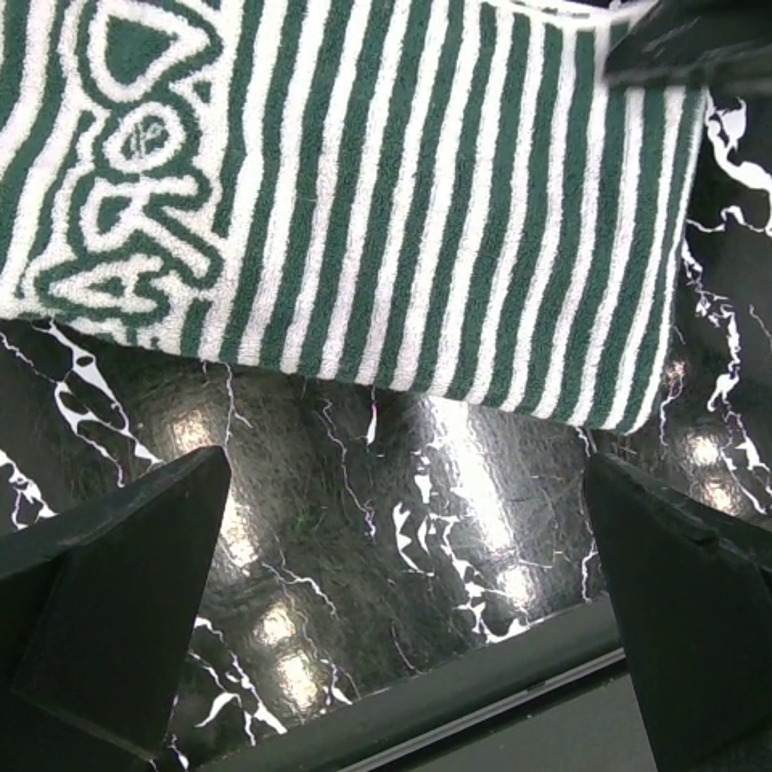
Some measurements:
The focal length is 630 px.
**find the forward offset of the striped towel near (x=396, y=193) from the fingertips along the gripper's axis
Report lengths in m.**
0.153

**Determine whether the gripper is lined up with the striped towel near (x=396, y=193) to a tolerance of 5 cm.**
yes

